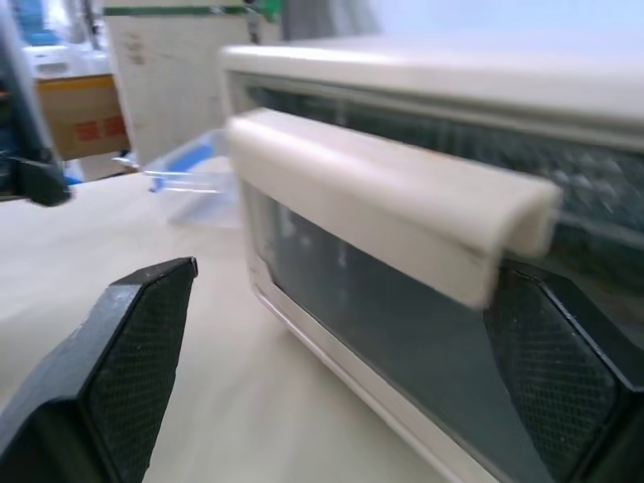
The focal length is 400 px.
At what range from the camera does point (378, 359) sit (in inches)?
7.69

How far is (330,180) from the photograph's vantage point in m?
0.116

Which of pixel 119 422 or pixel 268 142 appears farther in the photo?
pixel 268 142

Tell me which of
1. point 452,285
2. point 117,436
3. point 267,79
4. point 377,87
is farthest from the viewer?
point 267,79

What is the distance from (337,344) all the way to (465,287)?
5.42 inches

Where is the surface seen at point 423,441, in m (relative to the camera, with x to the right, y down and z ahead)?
(0.045, 0.086, 0.168)

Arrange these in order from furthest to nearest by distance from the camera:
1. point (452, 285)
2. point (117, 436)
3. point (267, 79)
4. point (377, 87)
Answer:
point (267, 79), point (377, 87), point (452, 285), point (117, 436)

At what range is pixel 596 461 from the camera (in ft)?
0.198

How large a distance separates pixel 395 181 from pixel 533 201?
1.23 inches

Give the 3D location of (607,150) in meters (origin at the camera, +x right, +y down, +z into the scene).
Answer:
(0.073, -0.023, 0.099)

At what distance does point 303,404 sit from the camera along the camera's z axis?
0.259 m

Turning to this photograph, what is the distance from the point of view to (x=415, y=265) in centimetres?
9.7

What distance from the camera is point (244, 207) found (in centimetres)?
26.1

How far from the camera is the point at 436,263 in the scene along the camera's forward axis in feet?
0.295

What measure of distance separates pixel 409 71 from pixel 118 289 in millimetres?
110

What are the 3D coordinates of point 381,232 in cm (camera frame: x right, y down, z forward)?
(1.7, -0.2, 10.4)

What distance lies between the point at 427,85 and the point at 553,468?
10.7 cm

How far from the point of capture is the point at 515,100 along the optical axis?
10.5 cm

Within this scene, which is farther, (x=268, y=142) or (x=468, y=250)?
(x=268, y=142)

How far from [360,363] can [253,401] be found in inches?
4.08

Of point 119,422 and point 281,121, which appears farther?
point 281,121

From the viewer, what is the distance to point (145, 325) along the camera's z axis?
2.82 inches

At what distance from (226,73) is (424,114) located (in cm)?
13.1
